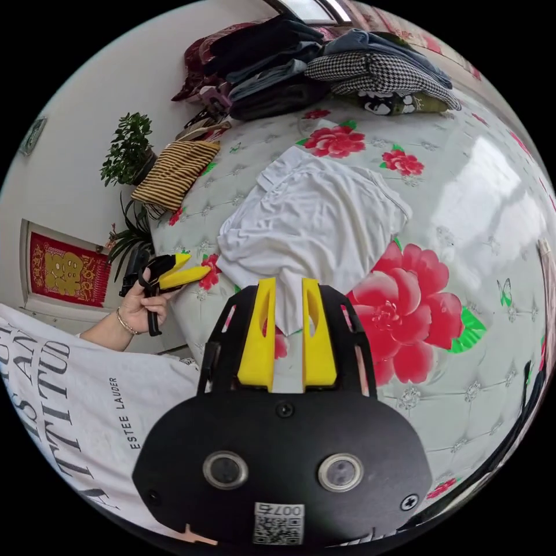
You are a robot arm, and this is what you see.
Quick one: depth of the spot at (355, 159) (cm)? 23.2
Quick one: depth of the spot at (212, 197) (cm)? 37.9
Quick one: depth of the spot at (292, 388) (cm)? 19.7
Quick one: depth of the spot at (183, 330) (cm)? 32.0
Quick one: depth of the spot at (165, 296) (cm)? 28.0
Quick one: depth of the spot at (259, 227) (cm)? 27.3
